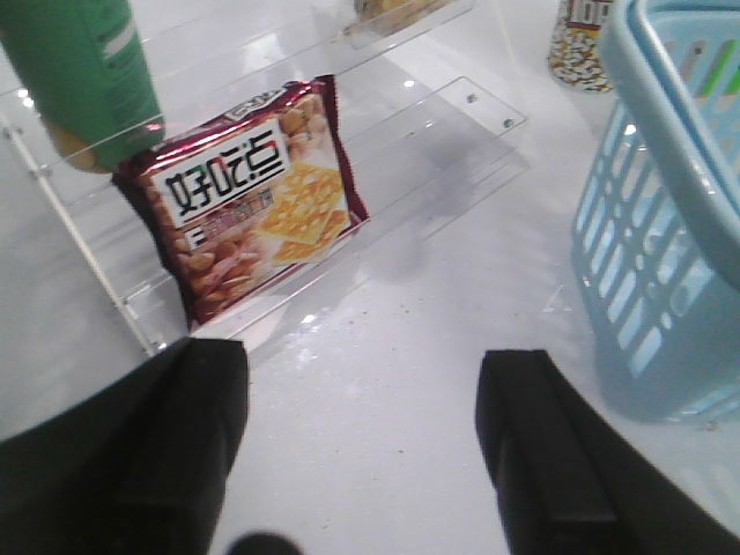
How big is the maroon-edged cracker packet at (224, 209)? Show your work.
True size ≈ 13.7 cm
Opposite edges: (157, 246), (341, 146)
Size in the image = √((341 − 157)² + (246 − 146)²) = 209 px
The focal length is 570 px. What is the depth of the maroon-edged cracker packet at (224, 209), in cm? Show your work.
Distance from the camera = focal length × true size / size in the image = 570 × 13.7 / 209 = 37.4 cm
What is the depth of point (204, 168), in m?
0.32
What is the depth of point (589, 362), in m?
0.39
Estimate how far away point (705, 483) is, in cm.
33.9
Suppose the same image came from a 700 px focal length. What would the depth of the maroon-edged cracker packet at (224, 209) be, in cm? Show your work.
Distance from the camera = focal length × true size / size in the image = 700 × 13.7 / 209 = 45.9 cm
